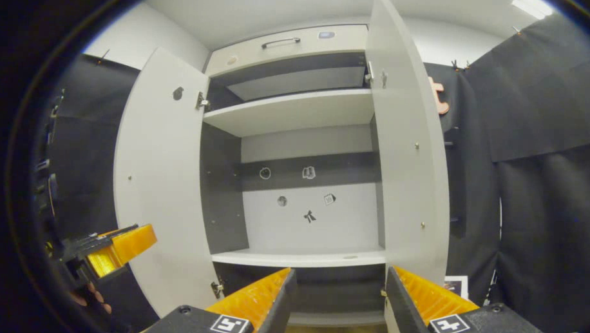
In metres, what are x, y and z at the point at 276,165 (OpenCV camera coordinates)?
(-0.064, -0.005, 0.713)

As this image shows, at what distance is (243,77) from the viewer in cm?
58.2

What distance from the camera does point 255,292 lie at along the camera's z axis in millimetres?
104

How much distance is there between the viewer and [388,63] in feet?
0.896

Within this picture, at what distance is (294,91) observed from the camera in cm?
70.3

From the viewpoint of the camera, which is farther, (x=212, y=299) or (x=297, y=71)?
(x=297, y=71)

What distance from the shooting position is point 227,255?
49.9 centimetres

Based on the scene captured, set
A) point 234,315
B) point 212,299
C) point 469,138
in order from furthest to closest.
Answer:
point 469,138 → point 212,299 → point 234,315

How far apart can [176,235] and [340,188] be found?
0.500 m

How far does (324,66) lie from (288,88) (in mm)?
169

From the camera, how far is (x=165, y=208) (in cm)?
37.2

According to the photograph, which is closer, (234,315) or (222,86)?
(234,315)

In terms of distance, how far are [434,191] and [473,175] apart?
0.936m

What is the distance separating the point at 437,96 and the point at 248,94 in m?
0.934

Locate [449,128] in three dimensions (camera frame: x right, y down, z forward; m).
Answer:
(0.761, -0.253, 0.820)

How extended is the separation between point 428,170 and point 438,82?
1.114 m

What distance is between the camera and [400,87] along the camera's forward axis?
0.770 ft

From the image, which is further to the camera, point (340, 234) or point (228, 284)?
point (340, 234)

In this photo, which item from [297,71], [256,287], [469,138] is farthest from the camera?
[469,138]

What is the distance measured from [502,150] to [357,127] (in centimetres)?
77.5

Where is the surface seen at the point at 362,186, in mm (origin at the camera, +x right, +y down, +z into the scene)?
(215, 69, 630)

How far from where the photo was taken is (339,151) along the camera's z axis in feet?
2.169

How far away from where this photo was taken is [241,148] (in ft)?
2.470
